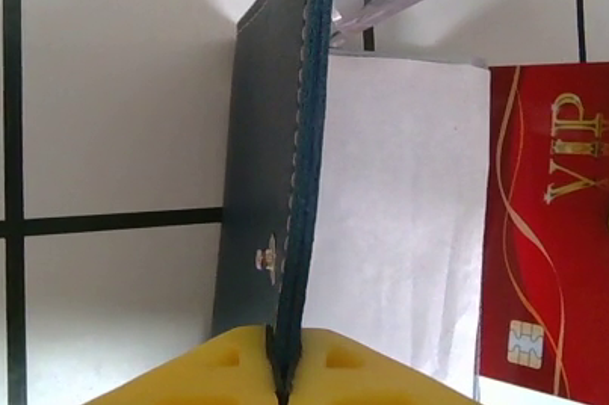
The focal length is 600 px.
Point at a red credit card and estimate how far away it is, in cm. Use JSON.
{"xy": [565, 213], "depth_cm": 15.3}
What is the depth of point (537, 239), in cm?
15.7
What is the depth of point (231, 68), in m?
0.16
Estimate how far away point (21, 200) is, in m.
0.14
